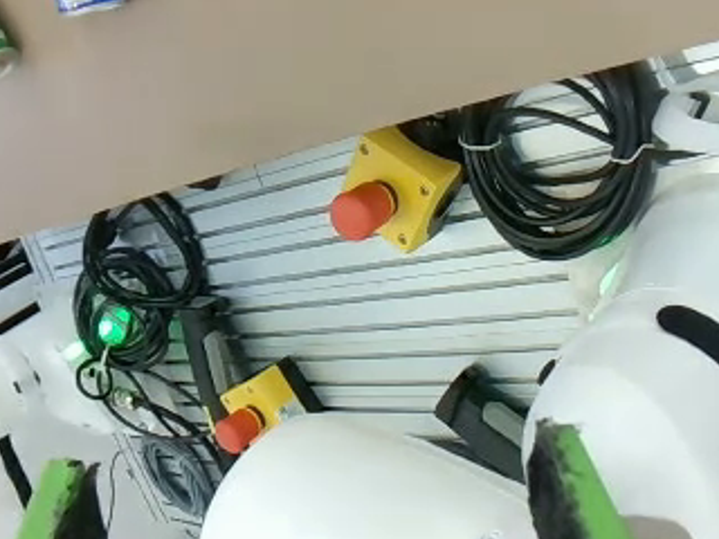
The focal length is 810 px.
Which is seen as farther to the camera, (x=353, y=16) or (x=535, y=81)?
(x=353, y=16)

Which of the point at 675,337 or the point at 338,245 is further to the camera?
the point at 338,245

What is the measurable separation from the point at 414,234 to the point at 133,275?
44.1 centimetres

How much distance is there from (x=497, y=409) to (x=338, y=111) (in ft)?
1.04

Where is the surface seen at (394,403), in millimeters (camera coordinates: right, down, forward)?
(35, 132, 797)

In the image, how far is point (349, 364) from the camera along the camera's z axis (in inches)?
31.91

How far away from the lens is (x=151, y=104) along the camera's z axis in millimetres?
608

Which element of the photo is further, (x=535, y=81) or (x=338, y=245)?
(x=338, y=245)

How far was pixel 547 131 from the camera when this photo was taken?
0.55 meters

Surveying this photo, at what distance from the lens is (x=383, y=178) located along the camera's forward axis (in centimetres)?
60.0

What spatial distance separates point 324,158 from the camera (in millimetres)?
710

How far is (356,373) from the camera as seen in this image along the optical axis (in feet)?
2.66

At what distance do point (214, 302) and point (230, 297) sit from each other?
0.059 ft

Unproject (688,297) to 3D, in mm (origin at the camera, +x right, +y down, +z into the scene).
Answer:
(169, 15, 398)

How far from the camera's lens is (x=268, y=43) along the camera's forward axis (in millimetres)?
513

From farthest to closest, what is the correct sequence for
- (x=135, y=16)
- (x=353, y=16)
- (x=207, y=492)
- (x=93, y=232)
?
(x=207, y=492), (x=93, y=232), (x=135, y=16), (x=353, y=16)

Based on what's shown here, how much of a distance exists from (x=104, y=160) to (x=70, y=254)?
372 mm

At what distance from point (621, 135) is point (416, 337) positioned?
0.30m

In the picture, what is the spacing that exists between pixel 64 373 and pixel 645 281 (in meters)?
0.76

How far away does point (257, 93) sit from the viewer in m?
0.54

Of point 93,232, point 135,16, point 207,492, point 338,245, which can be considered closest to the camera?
point 135,16

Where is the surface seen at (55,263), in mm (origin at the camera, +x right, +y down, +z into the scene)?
(-407, -6, 1043)

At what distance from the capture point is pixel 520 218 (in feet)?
1.90
